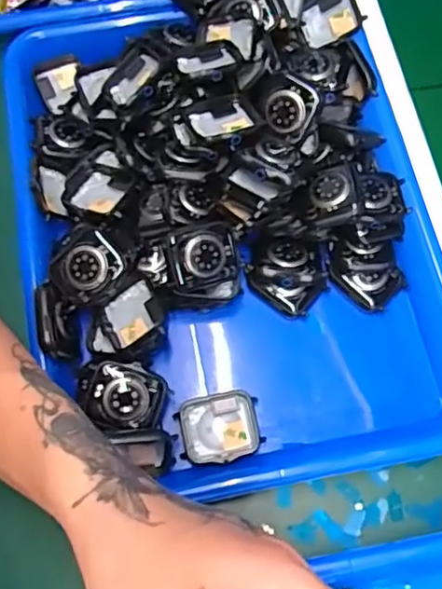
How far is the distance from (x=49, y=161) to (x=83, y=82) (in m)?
0.061

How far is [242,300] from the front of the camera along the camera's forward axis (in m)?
0.393

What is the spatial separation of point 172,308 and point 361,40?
22.5cm

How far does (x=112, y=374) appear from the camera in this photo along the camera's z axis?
13.76 inches

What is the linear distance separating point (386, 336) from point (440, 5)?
644 millimetres

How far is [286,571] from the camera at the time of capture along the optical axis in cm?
22.4

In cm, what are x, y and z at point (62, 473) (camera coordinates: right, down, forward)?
(-6.5, 7.3, 25.5)

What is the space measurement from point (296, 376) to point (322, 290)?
5.6 centimetres

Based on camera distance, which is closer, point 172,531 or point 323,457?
point 172,531

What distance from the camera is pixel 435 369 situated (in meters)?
0.378

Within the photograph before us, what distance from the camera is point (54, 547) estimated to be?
349mm

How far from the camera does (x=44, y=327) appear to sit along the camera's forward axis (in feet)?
1.145

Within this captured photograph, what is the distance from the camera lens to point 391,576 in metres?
0.332

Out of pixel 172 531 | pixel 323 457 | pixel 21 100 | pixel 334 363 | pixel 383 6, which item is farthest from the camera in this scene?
pixel 383 6

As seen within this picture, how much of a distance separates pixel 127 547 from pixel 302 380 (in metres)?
0.175

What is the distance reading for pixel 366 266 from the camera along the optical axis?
15.13 inches

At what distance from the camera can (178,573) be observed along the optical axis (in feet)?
0.734

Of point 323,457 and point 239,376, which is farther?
point 239,376

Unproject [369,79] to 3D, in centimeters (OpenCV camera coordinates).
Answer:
(9.7, -13.9, 41.0)

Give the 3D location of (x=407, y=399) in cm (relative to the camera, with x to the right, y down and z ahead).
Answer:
(11.0, 6.2, 37.2)

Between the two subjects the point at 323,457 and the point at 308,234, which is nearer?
the point at 323,457

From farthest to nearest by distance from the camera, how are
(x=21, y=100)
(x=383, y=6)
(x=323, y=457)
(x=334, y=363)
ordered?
(x=383, y=6)
(x=21, y=100)
(x=334, y=363)
(x=323, y=457)

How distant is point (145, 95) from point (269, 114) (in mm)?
80
